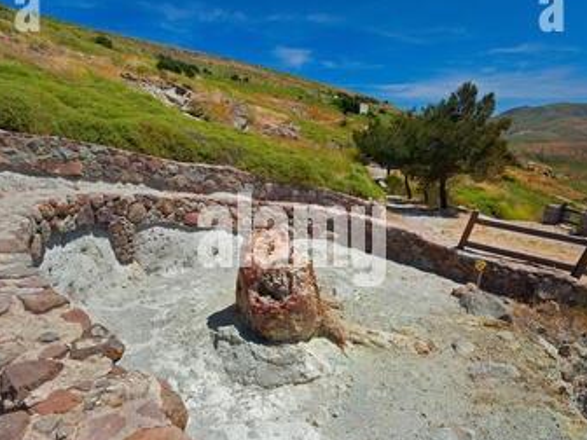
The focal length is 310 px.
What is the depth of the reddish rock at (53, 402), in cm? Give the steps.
Edge pixels: (31, 409), (81, 398)
Actual size ≈ 35.0 cm
Size in pixels = √((81 − 31)² + (409 − 398)²) = 51 px
Depth = focal length × actual size ÷ size in pixels = 310 × 35.0 ÷ 51 = 212.7 cm
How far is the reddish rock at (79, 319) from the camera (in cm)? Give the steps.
Edge pixels: (62, 313), (89, 328)
Actual size ≈ 30.3 cm
Size in pixels = √((89 − 62)² + (328 − 313)²) = 31 px
Depth = focal length × actual size ÷ size in pixels = 310 × 30.3 ÷ 31 = 303.0 cm
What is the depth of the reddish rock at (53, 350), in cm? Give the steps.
Edge pixels: (41, 352), (67, 352)
Actual size ≈ 21.3 cm
Size in pixels = 67 − 41 = 26 px
Depth = focal length × actual size ÷ size in pixels = 310 × 21.3 ÷ 26 = 254.0 cm
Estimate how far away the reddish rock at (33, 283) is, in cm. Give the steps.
Edge pixels: (16, 283), (49, 284)
Actual size ≈ 35.8 cm
Size in pixels = √((49 − 16)² + (284 − 283)²) = 33 px
Depth = focal length × actual size ÷ size in pixels = 310 × 35.8 ÷ 33 = 336.3 cm
